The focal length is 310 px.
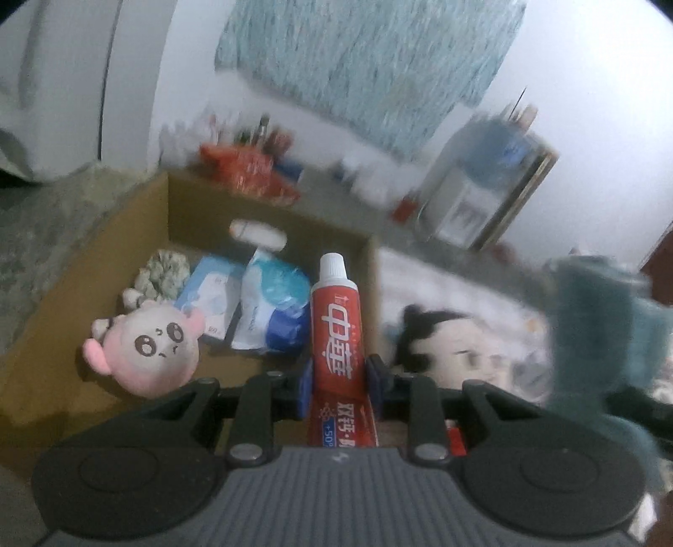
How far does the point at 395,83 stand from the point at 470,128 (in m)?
0.479

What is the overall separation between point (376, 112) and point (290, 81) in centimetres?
46.8

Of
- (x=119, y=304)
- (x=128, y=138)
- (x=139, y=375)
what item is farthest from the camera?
(x=128, y=138)

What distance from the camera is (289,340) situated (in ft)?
1.097

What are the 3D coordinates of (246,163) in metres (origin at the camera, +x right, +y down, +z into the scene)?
(-0.370, -0.502, 1.163)

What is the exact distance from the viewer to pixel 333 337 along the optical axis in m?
0.150

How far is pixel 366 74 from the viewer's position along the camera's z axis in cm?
130.5

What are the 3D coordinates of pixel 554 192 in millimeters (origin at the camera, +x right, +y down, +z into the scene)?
(1353, -599, 1568)

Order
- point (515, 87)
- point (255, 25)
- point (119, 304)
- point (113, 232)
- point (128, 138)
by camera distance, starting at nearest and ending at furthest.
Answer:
point (113, 232)
point (119, 304)
point (128, 138)
point (255, 25)
point (515, 87)

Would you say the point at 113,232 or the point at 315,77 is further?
the point at 315,77

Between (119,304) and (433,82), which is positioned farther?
(433,82)

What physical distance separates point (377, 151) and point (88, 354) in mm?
1674

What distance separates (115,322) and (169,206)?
20.1 cm

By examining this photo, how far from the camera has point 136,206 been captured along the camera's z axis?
0.972ft

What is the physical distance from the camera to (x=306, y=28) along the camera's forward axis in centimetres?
112.9

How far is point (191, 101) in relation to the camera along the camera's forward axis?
119.1 centimetres

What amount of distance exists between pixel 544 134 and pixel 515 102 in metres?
0.312

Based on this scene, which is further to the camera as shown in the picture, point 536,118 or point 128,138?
point 536,118

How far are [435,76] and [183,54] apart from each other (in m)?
1.197

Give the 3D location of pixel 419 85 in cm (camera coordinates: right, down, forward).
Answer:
(41.0, -103.1, 132.2)

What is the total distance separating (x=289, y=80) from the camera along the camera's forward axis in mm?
1322

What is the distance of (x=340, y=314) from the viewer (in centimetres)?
15.6

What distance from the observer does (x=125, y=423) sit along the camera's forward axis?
0.061 metres
